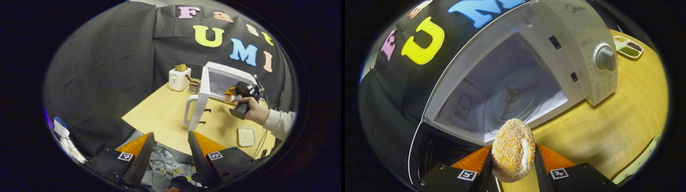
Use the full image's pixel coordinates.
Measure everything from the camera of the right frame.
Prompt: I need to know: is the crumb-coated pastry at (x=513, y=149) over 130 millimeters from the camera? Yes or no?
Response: No.

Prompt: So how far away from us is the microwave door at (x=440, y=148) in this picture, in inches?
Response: 6.6 inches.

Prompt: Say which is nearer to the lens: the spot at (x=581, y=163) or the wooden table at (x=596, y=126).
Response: The spot at (x=581, y=163).

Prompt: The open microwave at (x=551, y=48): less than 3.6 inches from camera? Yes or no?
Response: No.

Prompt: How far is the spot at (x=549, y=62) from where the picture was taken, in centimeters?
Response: 13.8 centimeters.

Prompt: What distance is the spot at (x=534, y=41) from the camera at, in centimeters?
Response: 11.5 centimeters.

